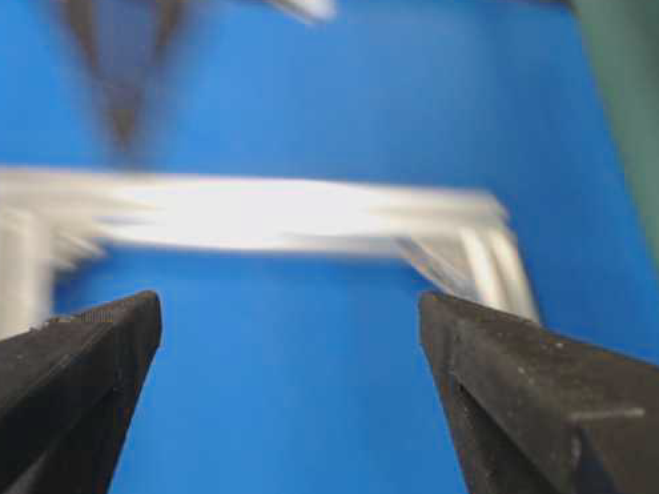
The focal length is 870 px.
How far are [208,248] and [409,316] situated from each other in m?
0.12

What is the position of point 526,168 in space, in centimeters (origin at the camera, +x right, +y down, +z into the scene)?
(13.3, -5.3, 59.3)

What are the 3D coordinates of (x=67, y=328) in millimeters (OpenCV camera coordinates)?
(-38, 12, 124)

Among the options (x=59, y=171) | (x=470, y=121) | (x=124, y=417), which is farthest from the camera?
(x=470, y=121)

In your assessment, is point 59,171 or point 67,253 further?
point 59,171

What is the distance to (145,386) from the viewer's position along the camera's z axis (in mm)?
428

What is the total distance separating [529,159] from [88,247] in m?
0.31

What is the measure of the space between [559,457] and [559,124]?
56.4cm

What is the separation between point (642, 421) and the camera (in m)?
0.09

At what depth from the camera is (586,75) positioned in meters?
0.67

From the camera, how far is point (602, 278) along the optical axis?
551 millimetres

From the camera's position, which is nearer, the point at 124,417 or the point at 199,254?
the point at 124,417

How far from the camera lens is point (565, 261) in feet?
1.81

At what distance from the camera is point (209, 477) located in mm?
408

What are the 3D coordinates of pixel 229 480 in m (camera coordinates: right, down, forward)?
(-0.048, 0.112, 0.410)

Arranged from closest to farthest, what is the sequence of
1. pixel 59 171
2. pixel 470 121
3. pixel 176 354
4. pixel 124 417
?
pixel 124 417 → pixel 176 354 → pixel 59 171 → pixel 470 121

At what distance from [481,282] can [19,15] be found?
0.34m

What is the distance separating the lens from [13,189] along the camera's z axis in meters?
0.45

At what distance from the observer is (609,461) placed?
0.268 ft

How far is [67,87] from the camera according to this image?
0.53 meters

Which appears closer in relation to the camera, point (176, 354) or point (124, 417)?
point (124, 417)

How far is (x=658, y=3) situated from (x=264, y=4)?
10.88 inches

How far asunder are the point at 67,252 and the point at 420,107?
0.27 metres
